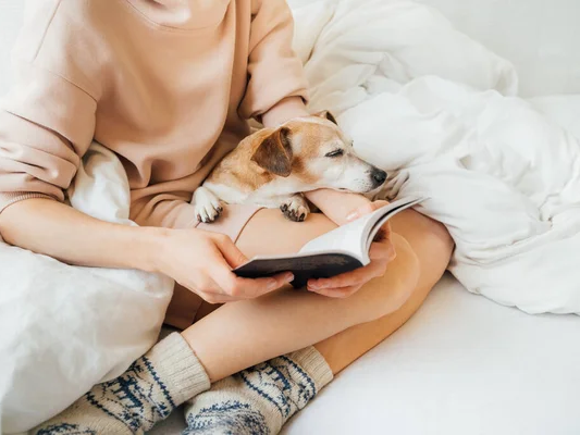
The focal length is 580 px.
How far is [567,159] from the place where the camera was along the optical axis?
1348 millimetres

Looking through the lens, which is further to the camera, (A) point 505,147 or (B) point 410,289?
(A) point 505,147

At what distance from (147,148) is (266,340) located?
0.44 m

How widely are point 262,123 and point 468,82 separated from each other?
648mm

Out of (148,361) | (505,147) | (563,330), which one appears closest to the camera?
(148,361)

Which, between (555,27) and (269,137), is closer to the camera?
(269,137)

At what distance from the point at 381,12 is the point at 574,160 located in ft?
2.24

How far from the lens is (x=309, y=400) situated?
995 millimetres

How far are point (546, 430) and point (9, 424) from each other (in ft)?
2.65

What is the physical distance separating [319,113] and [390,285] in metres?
0.53

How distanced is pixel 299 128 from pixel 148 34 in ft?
1.28

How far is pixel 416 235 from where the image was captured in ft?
4.03

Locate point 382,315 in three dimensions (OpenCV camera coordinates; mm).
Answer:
(168, 179, 1048)

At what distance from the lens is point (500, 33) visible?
6.26 feet

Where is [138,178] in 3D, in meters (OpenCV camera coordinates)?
(-0.30, -0.08, 1.13)

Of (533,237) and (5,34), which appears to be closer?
(533,237)

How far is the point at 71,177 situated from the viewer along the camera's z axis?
1.00 metres

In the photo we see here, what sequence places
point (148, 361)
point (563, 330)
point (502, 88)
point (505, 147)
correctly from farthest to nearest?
point (502, 88), point (505, 147), point (563, 330), point (148, 361)

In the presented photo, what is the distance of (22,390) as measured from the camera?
78 centimetres

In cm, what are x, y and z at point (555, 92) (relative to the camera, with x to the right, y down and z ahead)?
(88, -42, 194)

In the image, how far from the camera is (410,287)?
3.47 ft

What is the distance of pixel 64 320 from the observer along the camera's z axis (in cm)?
85

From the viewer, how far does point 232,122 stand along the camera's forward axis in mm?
1381
